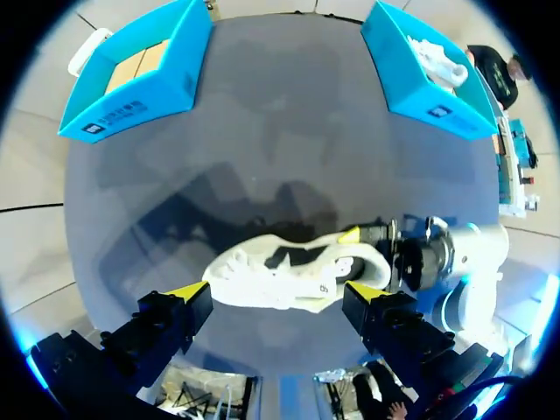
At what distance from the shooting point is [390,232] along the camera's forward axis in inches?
10.10

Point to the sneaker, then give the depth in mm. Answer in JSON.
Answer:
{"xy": [298, 270], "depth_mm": 236}

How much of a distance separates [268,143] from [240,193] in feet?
0.332

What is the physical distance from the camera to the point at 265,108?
30.0cm

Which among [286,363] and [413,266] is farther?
[286,363]

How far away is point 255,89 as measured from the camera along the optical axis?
296 mm

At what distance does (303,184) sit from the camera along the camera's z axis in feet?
1.025

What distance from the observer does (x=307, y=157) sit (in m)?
0.309

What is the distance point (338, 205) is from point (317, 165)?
7.9 centimetres

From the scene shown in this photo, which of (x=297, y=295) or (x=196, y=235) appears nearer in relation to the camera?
(x=297, y=295)

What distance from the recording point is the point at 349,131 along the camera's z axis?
1.004 ft

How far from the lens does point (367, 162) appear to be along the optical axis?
12.25 inches

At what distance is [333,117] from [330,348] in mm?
501

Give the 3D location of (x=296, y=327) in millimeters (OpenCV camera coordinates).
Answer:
(37, 236, 333)

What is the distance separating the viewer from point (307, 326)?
334mm

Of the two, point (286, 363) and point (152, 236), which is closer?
point (152, 236)

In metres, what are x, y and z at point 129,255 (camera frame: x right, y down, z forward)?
(-0.343, 0.096, 0.318)

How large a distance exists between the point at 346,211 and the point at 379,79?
12.97 inches
